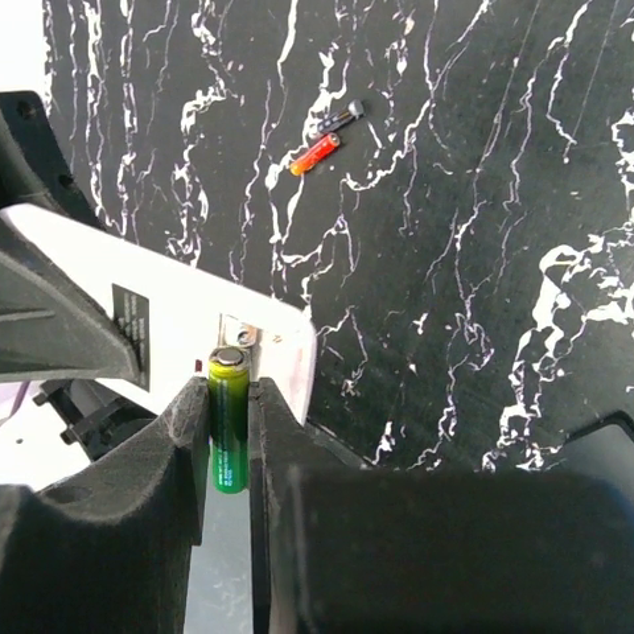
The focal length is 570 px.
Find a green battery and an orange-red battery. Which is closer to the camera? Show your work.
Green battery: pixel (227, 373), depth ≈ 13.5 cm
Orange-red battery: pixel (325, 145), depth ≈ 39.2 cm
Comparison: 13.5 < 39.2
Closer to the camera: green battery
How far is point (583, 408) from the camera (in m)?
0.329
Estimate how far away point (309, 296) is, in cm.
45.1
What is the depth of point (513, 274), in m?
0.335
